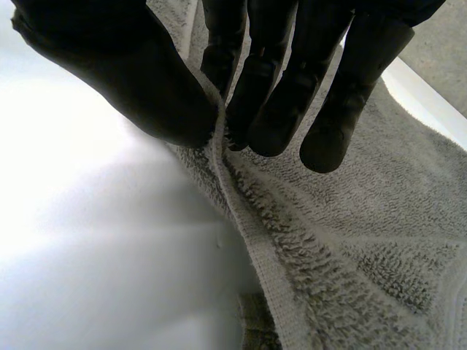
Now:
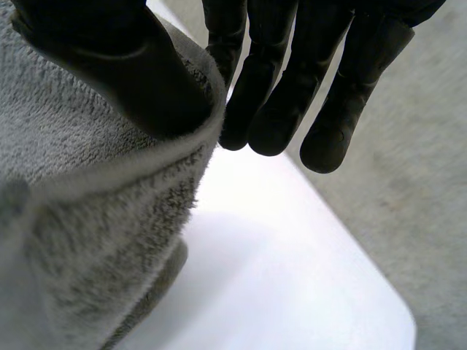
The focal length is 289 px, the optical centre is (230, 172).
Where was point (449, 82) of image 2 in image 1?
out of view
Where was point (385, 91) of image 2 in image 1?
out of view
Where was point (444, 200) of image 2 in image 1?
out of view
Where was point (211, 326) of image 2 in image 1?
out of view
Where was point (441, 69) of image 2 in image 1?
out of view
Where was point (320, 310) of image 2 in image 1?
out of view
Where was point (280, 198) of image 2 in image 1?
out of view
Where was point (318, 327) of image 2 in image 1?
out of view
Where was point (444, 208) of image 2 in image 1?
out of view
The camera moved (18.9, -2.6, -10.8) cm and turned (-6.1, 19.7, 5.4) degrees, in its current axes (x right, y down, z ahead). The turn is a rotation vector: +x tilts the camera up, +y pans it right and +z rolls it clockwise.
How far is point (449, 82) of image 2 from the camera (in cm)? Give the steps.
Same point in image 1: out of view, so can't triangulate
Estimated depth ~ 51.0 cm
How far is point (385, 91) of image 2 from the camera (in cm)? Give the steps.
Same point in image 1: out of view, so can't triangulate
Estimated depth ~ 57.2 cm
